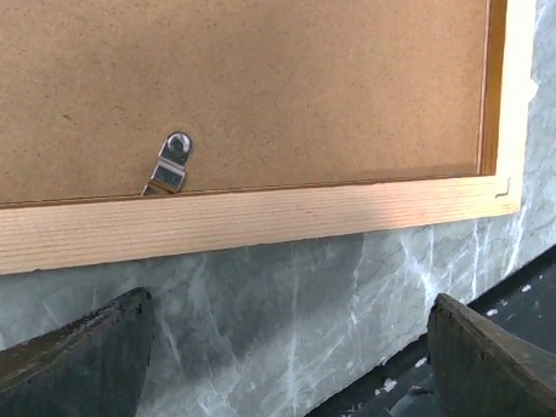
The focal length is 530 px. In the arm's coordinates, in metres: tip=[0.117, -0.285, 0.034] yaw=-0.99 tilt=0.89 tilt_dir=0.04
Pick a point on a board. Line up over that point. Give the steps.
Board: at (10, 69)
Where the gripper would land: (253, 283)
Offset right in the image ~ -0.065 m
Offset up in the image ~ 0.059 m
Image right, in the arm's axes = (cos(yaw), sin(yaw)) = (cos(-0.99), sin(-0.99)) = (0.549, -0.836)
Image up, in the arm's axes = (-sin(yaw), cos(yaw)) = (0.836, 0.549)
Move = offset right * image right + offset up * image up = -0.065 * (0.549, -0.836) + 0.059 * (0.836, 0.549) = (0.014, 0.087) m
Target = tip + move = (0.117, -0.285) + (0.014, 0.087) = (0.131, -0.198) m
Distance to move = sqrt(0.014**2 + 0.087**2) = 0.088 m
Lined up already (within 0.02 m)? 0.088 >= 0.02, so no
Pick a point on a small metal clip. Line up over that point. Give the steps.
Small metal clip: at (166, 176)
Where the gripper would land: (253, 283)
Offset right in the image ~ -0.032 m
Offset up in the image ~ 0.035 m
Image right, in the arm's axes = (cos(yaw), sin(yaw)) = (cos(-0.99), sin(-0.99)) = (0.549, -0.836)
Image up, in the arm's axes = (-sin(yaw), cos(yaw)) = (0.836, 0.549)
Move = offset right * image right + offset up * image up = -0.032 * (0.549, -0.836) + 0.035 * (0.836, 0.549) = (0.012, 0.046) m
Target = tip + move = (0.117, -0.285) + (0.012, 0.046) = (0.129, -0.239) m
Distance to move = sqrt(0.012**2 + 0.046**2) = 0.048 m
Lined up already (within 0.02 m)? 0.048 >= 0.02, so no
